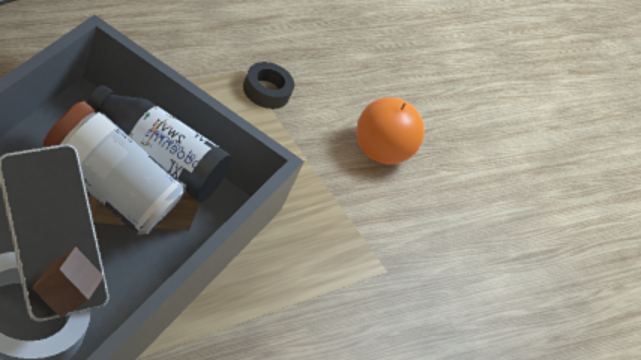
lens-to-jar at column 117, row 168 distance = 109.6 centimetres
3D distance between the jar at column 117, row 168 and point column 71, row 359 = 17.0 centimetres
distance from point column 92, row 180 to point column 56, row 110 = 17.0 centimetres
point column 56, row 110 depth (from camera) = 124.3 centimetres
